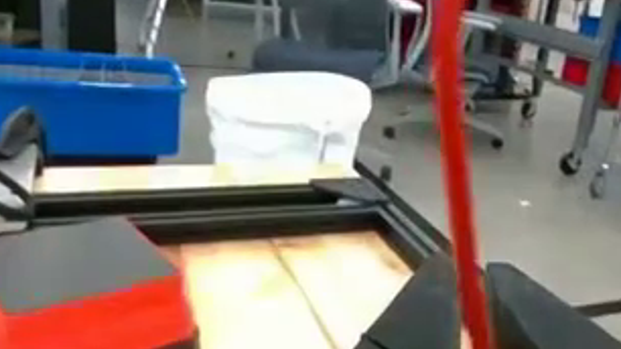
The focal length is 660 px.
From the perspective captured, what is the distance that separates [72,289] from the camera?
0.373m

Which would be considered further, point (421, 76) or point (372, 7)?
point (421, 76)

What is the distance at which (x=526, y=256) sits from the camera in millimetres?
2303

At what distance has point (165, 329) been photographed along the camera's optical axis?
394mm

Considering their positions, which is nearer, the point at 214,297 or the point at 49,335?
the point at 49,335

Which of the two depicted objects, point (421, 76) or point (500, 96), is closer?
point (421, 76)

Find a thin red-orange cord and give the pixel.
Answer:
(455, 126)

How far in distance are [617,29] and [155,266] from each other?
123.92 inches

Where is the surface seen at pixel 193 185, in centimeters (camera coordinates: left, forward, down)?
(10.8, 65.4, 1.1)

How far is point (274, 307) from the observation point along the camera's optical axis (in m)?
0.466

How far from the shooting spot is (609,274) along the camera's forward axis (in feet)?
7.216

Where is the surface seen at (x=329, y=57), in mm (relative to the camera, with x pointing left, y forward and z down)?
(-86, 2647, -466)

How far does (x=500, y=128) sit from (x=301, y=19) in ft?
4.972

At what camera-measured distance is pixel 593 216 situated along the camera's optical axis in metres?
2.738

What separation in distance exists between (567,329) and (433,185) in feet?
9.413

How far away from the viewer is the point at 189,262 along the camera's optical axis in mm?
519

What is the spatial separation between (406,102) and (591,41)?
1210 millimetres

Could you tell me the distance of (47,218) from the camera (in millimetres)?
551
